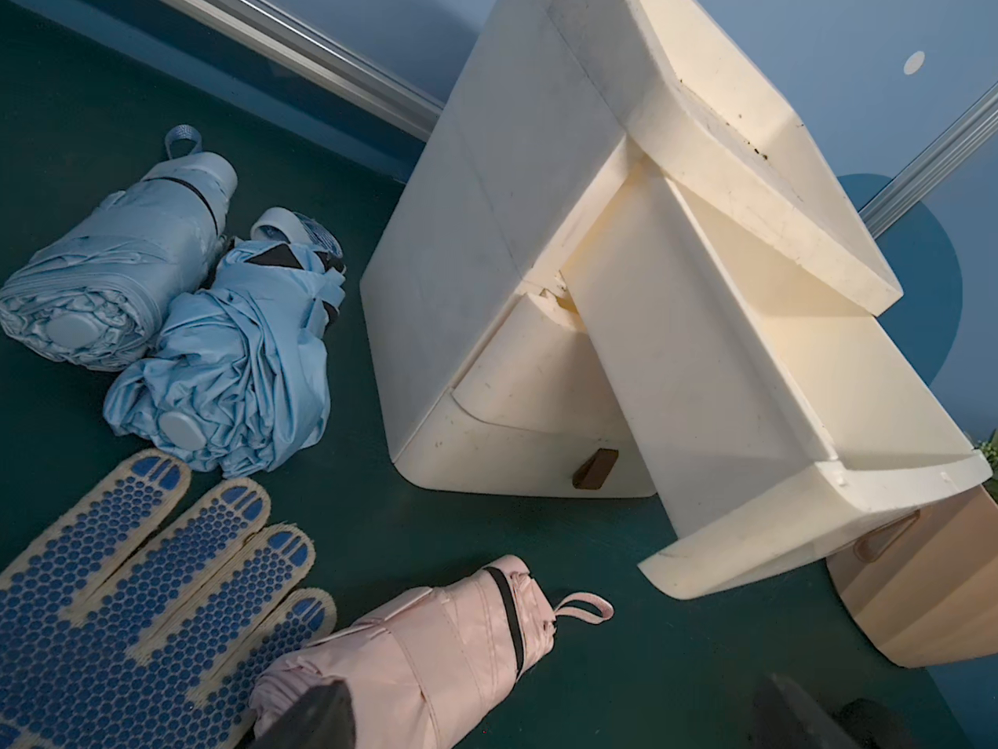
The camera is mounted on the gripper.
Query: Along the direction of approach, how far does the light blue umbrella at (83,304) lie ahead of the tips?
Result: 15.4 centimetres or so.
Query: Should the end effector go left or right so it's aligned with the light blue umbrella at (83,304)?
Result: Left.
